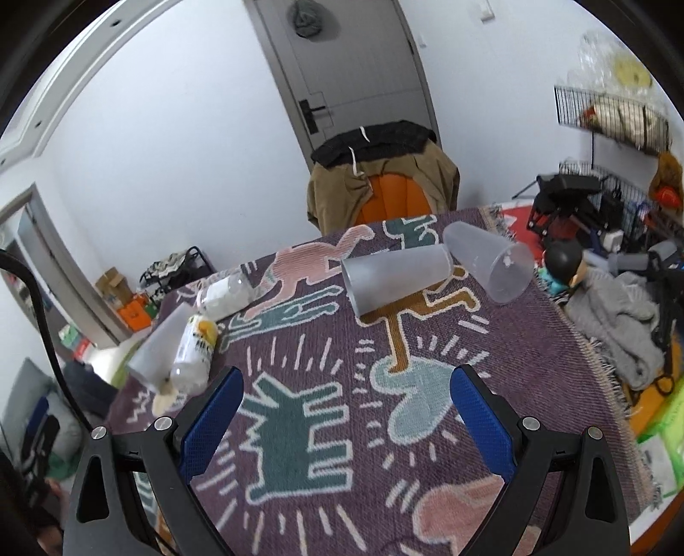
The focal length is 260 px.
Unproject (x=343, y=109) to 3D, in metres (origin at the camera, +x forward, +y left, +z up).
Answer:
(1.316, 0.021, 1.122)

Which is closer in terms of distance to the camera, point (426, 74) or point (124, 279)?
point (426, 74)

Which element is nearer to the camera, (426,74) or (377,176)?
(377,176)

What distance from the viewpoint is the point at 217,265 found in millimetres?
1950

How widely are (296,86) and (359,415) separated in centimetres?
168.4

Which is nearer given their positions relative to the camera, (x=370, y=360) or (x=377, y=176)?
(x=370, y=360)

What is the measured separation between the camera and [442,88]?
107.1 centimetres

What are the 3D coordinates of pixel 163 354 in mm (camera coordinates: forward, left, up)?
(385, 330, -109)

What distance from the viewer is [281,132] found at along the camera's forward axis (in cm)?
138.5

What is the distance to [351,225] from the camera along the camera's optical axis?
3.509 ft

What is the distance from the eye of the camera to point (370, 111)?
52.57 inches

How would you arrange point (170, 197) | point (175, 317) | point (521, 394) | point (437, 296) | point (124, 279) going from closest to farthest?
1. point (521, 394)
2. point (437, 296)
3. point (175, 317)
4. point (170, 197)
5. point (124, 279)

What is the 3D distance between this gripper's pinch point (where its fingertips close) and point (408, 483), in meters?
0.16

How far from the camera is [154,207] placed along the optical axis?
5.095 ft

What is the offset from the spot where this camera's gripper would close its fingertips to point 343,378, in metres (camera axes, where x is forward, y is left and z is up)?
(0.184, 0.005, -0.067)

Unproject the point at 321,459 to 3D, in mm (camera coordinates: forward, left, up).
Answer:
(240, 27, -176)

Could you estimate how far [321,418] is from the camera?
0.914 feet

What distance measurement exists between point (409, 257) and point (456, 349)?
0.447 feet

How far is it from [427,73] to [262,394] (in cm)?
178.0

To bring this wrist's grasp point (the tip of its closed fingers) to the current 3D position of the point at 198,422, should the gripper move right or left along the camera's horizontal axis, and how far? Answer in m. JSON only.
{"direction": "left", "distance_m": 0.049}

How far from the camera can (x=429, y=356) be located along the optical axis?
0.975 ft

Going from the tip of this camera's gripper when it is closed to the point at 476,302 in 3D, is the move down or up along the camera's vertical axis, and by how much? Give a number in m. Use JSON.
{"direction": "up", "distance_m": 0.026}

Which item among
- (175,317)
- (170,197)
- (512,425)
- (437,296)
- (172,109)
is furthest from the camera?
(170,197)

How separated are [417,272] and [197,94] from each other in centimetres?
179.9

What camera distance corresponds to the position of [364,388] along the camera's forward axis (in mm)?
295

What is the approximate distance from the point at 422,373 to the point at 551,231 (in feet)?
1.09

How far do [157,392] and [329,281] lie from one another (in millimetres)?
391
